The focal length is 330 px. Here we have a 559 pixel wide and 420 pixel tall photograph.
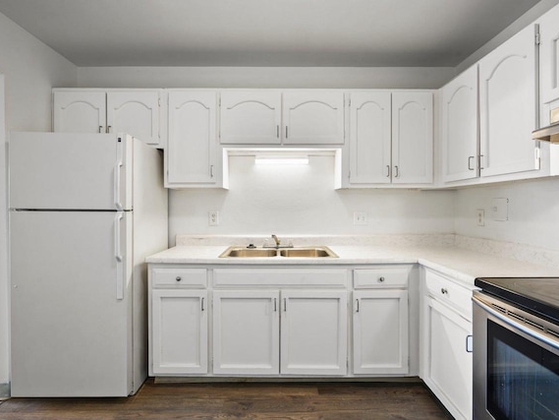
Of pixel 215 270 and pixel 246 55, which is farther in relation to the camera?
pixel 246 55

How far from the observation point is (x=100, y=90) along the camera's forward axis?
2514mm

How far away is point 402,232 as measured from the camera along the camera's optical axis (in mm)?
2839

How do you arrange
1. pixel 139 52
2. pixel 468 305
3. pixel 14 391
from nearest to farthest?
pixel 468 305
pixel 14 391
pixel 139 52

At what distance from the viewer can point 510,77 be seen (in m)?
1.67

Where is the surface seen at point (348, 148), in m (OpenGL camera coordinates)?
(0.52, 0.47, -2.52)

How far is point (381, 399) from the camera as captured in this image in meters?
2.08

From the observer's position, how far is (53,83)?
2.55 metres

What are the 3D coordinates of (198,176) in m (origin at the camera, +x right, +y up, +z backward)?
(-0.61, 0.25, -2.51)

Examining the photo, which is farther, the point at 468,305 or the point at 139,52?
the point at 139,52

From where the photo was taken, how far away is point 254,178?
2835 mm

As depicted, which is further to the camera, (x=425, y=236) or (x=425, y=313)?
(x=425, y=236)

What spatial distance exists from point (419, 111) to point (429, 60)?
546 millimetres

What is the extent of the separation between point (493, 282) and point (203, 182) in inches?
76.1

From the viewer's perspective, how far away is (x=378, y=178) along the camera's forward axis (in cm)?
253

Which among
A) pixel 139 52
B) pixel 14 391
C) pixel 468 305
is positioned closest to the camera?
pixel 468 305

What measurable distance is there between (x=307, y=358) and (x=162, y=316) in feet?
3.25

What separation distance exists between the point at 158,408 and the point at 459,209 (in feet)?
8.74

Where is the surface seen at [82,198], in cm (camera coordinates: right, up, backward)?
(-119, 7, -199)

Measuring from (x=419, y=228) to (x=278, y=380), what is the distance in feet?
5.48

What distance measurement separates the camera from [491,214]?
233 centimetres

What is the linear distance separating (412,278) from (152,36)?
244cm

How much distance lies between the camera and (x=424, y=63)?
9.09 ft
